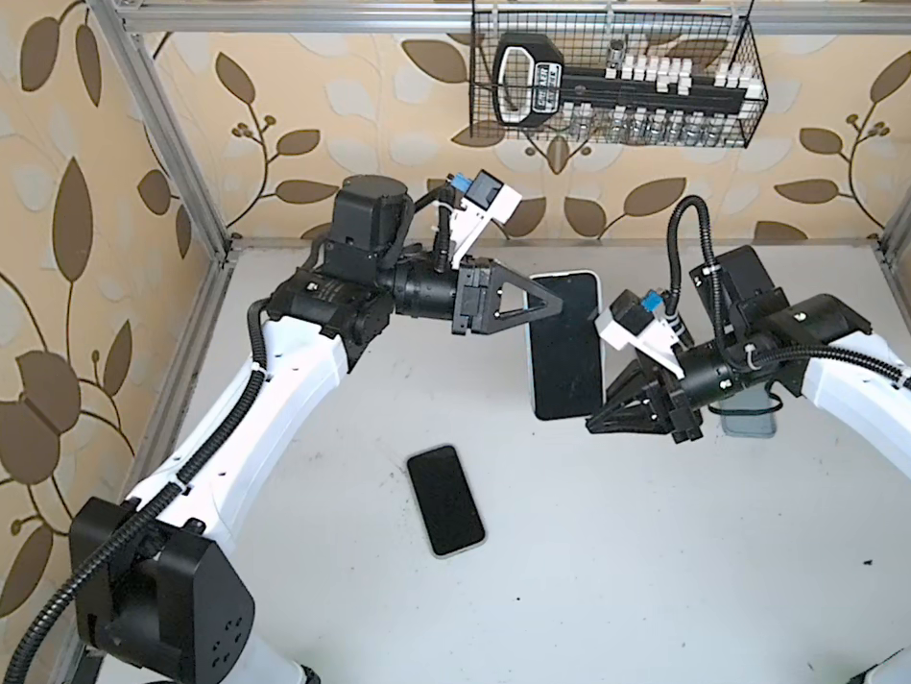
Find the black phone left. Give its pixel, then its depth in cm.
(447, 505), 92.0 cm
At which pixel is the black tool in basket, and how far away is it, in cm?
(533, 82), 84.7 cm
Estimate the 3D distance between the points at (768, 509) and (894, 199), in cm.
60.3
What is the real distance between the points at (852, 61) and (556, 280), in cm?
63.6
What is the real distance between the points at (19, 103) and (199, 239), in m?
0.45
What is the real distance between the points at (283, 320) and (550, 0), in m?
0.60
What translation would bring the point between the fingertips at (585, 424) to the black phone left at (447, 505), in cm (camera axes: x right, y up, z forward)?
-15.8, -13.7, 20.2
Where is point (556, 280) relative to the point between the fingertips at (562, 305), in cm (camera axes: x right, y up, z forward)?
-0.5, 2.4, 0.1
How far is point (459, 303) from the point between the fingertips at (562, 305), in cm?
10.5
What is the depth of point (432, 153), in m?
1.12
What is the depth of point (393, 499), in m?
0.94
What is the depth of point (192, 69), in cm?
101.4
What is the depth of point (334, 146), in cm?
110.9
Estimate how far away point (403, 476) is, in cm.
95.1
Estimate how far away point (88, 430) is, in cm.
91.2
